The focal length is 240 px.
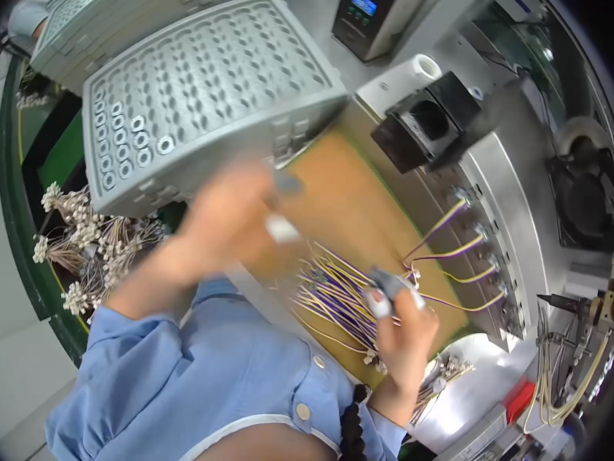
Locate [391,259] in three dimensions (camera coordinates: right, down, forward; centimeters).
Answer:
(13.7, 4.6, 36.2)

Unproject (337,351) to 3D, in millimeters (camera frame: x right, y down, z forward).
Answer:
(55, 203, 359)

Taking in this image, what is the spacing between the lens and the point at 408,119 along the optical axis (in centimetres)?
22.8

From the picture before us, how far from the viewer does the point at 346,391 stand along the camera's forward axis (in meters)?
0.236

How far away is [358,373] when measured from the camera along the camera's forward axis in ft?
1.216

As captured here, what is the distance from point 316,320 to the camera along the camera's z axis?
13.69 inches

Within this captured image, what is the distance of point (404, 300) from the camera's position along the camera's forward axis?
19.2 cm

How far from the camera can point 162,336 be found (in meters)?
0.178

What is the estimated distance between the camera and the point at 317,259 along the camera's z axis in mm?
340

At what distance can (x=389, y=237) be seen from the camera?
0.357 m

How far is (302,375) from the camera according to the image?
0.656 ft
